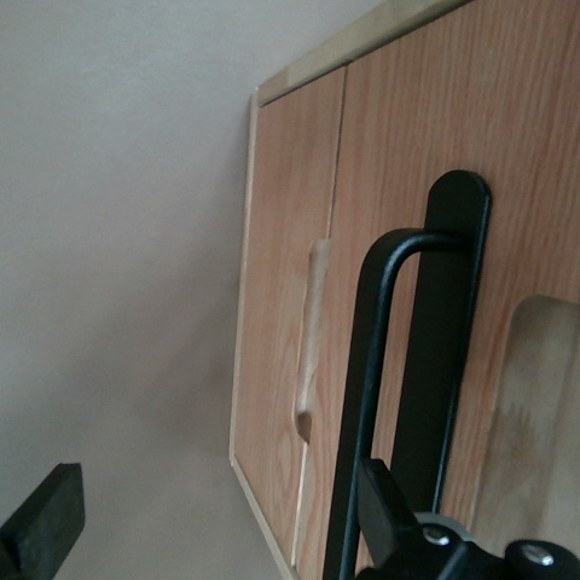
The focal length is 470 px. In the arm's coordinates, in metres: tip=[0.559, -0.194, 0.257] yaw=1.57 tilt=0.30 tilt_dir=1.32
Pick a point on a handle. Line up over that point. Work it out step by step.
Handle: pixel (451, 238)
Spot straight below the gripper: (152, 293)
Gap right in the picture ≈ 0.080 m
Gap up in the picture ≈ 0.071 m
Picture right, in the arm's axes = (cos(yaw), sin(yaw)) = (cos(1.57), sin(1.57)) = (0.001, 1.000)
Picture up, in the arm's axes = (-sin(yaw), cos(yaw)) = (-1.000, 0.001)
Move = gap right × picture right + gap up × picture up = 0.080 × (0.001, 1.000) + 0.071 × (-1.000, 0.001) = (-0.071, 0.080) m
Target = tip + move = (0.559, -0.194) + (-0.071, 0.080) = (0.488, -0.114) m
Length of the move = √((-0.071)² + 0.080²) = 0.107 m
Lined up to begin with (within 0.02 m)? 0.107 ≥ 0.02, so no
